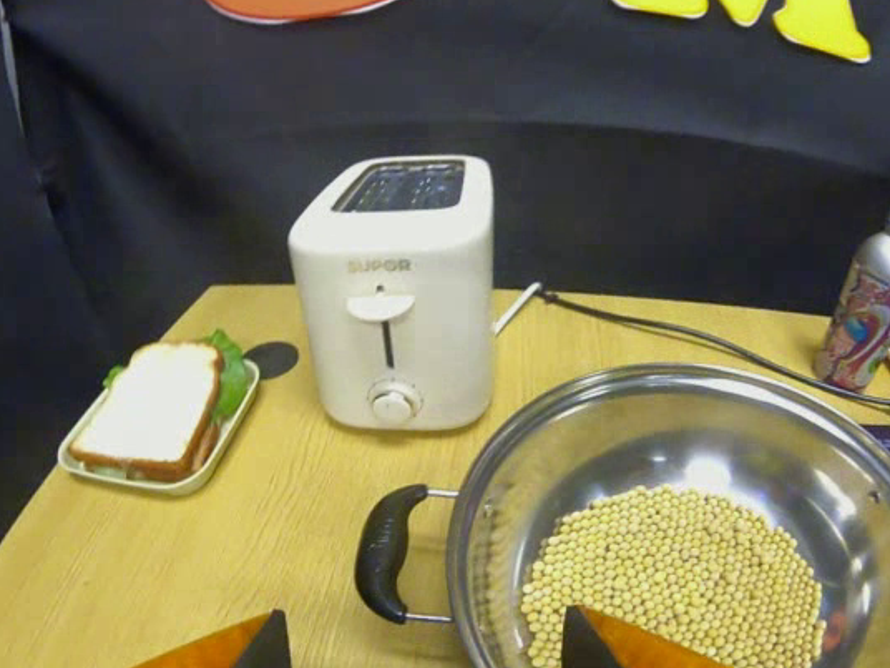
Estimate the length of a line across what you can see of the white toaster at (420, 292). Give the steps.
Real span ≈ 10.7 cm
Opposite edges: (299, 292), (490, 292)
Span in the image = 490 − 299 = 191 px
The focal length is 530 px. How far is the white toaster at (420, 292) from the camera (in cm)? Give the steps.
Depth = focal length × real span / span in the image = 530 × 10.7 / 191 = 29.7 cm
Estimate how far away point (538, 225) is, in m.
0.560
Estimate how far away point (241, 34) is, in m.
0.401
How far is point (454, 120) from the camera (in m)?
0.484
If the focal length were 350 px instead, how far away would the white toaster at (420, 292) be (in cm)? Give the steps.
Depth = focal length × real span / span in the image = 350 × 10.7 / 191 = 19.6 cm
